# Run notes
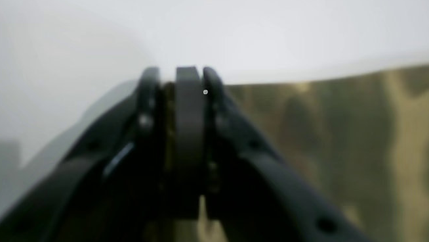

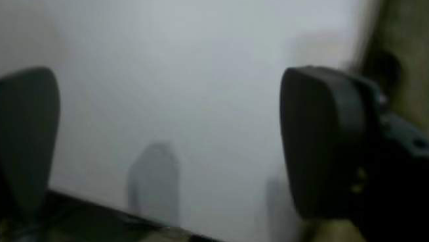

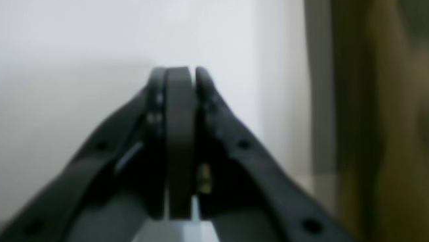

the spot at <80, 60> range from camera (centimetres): 13
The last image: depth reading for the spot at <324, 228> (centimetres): 7
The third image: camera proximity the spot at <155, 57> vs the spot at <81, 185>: spot at <81, 185>
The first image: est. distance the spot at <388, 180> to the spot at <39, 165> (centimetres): 14
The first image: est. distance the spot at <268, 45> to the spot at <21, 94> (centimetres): 10
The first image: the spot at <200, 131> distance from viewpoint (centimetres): 10
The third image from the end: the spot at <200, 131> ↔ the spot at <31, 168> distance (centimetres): 7
